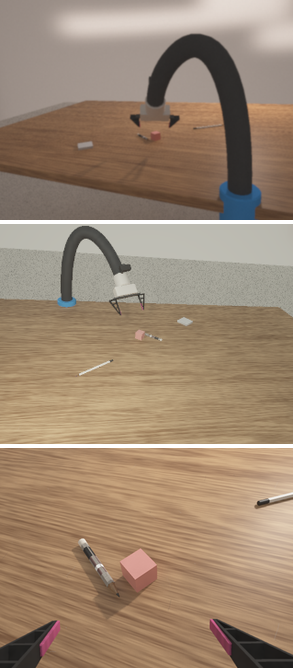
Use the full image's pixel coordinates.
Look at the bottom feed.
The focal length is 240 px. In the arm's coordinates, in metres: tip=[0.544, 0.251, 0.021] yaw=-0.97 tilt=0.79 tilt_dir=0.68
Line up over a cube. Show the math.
Cube: pixel (138, 569)
Spot straight below the gripper: (140, 654)
Error right in the picture ≈ 0.002 m
Error up in the picture ≈ 0.075 m
Picture right, in the arm's axes = (cos(yaw), sin(yaw)) = (cos(-0.97), sin(-0.97)) = (0.565, -0.825)
Picture up, in the arm's axes = (-sin(yaw), cos(yaw)) = (0.825, 0.565)
Move = error right × picture right + error up × picture up = 0.002 × (0.565, -0.825) + 0.075 × (0.825, 0.565) = (0.063, 0.041) m
New position = tip + move = (0.544, 0.251) + (0.063, 0.041) = (0.607, 0.292) m
Distance to move = √(0.063² + 0.041²) = 0.075 m
Lined up before moving (within 0.02 m)? 0.075 ≥ 0.02, so no
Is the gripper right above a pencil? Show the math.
Pencil: pixel (97, 566)
Spot straight below the gripper: (140, 654)
Error right in the picture ≈ -0.046 m
Error up in the picture ≈ 0.096 m
Picture right, in the arm's axes = (cos(yaw), sin(yaw)) = (cos(-0.97), sin(-0.97)) = (0.565, -0.825)
Picture up, in the arm's axes = (-sin(yaw), cos(yaw)) = (0.825, 0.565)
Move = error right × picture right + error up × picture up = -0.046 × (0.565, -0.825) + 0.096 × (0.825, 0.565) = (0.053, 0.092) m
New position = tip + move = (0.544, 0.251) + (0.053, 0.092) = (0.597, 0.343) m
Distance to move = √(0.053² + 0.092²) = 0.106 m
Lined up (within 0.02 m)? 0.106 ≥ 0.02, so no
